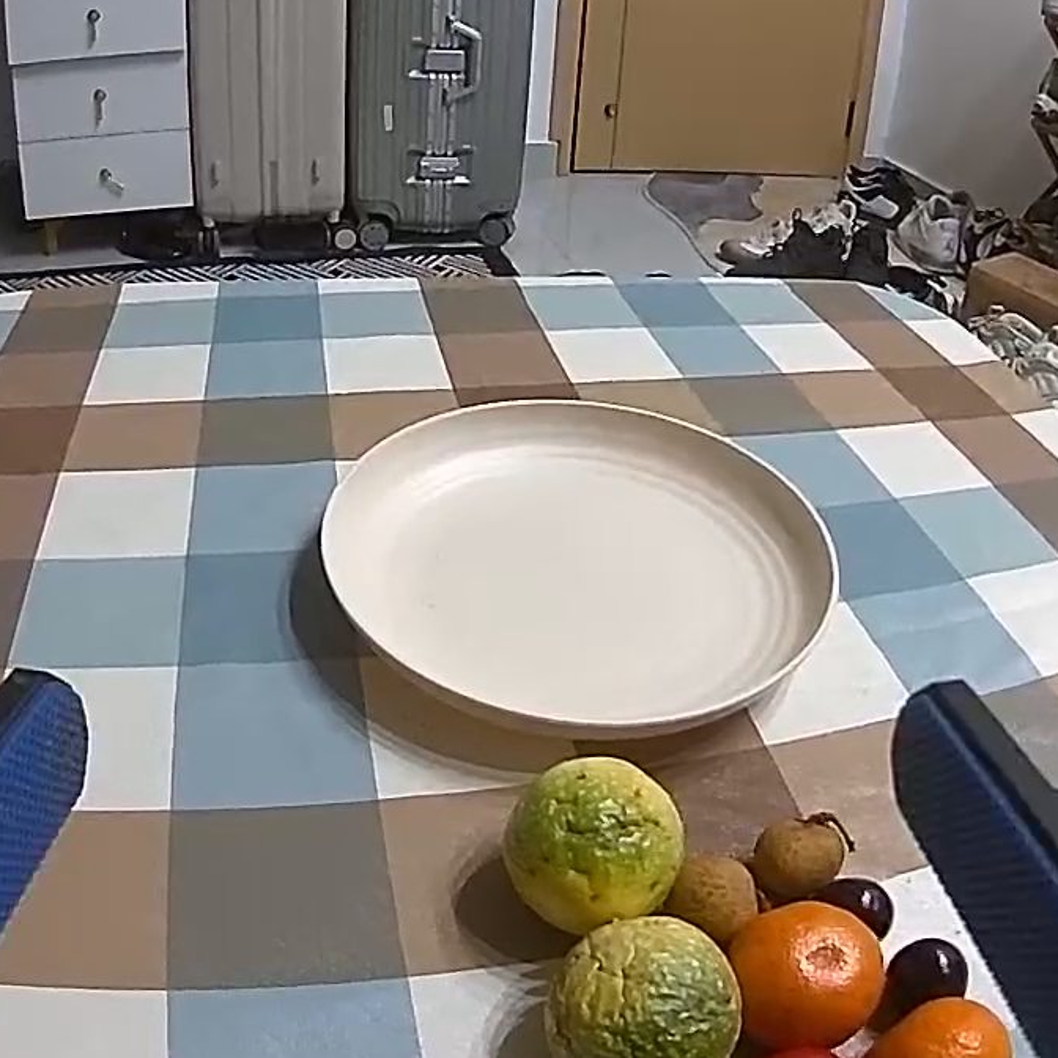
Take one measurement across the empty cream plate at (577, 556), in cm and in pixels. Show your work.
Physical size ≈ 24.5 cm
Edges: (318, 540), (835, 601)
Apparent size = √((835 − 318)² + (601 − 540)²) = 521 px
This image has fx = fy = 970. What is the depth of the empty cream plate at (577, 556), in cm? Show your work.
Distance = focal length × physical size ÷ apparent size = 970 × 24.5 ÷ 521 = 45.6 cm
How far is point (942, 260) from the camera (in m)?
2.523
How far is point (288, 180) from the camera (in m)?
2.176
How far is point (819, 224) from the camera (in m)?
2.586
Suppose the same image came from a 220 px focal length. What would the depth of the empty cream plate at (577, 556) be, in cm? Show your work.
Distance = focal length × physical size ÷ apparent size = 220 × 24.5 ÷ 521 = 10.3 cm
